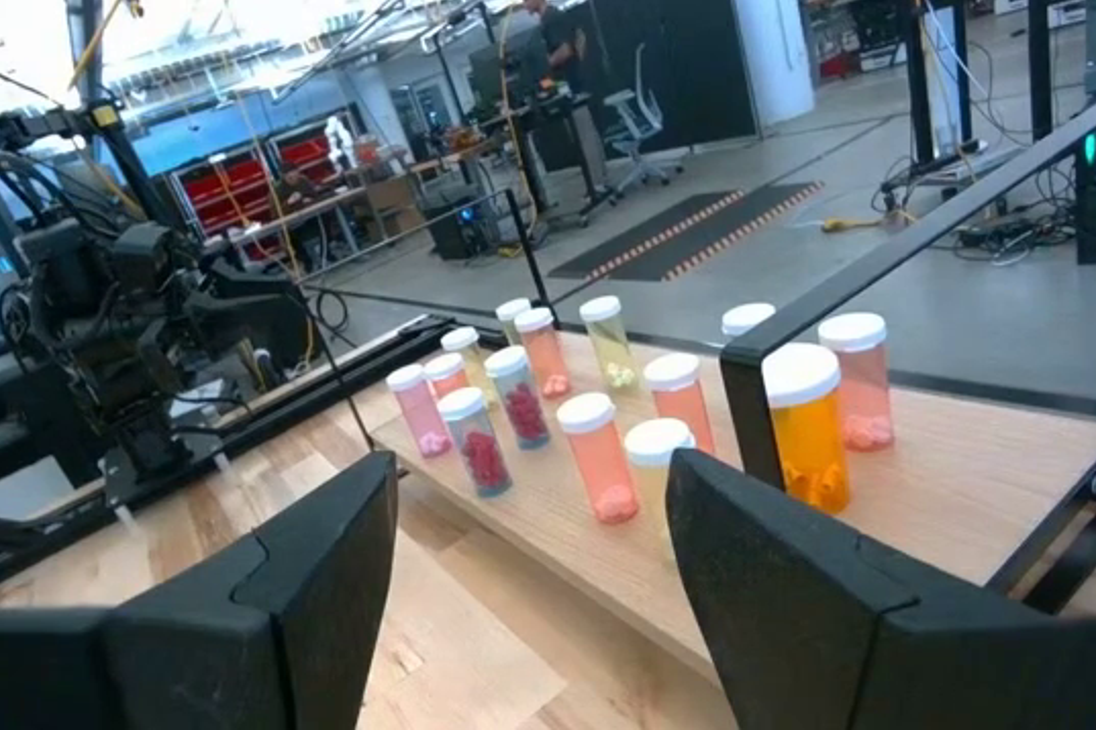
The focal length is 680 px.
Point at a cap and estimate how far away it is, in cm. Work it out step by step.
Position in the image: (658, 435)
Edge pixels: (625, 442), (694, 442)
Apparent size = 694 − 625 = 69 px
Physical size ≈ 2.5 cm
Distance from the camera = focal length × physical size / apparent size = 680 × 2.5 / 69 = 24.6 cm
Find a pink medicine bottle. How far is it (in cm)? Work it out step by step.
Position in the image: (854, 333)
Edge pixels: (850, 315), (861, 449)
Apparent size = √((861 − 850)² + (449 − 315)²) = 134 px
Physical size ≈ 5.7 cm
Distance from the camera = focal length × physical size / apparent size = 680 × 5.7 / 134 = 28.9 cm
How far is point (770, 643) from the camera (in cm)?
7.6
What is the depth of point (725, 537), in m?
0.09
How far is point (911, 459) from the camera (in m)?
0.27
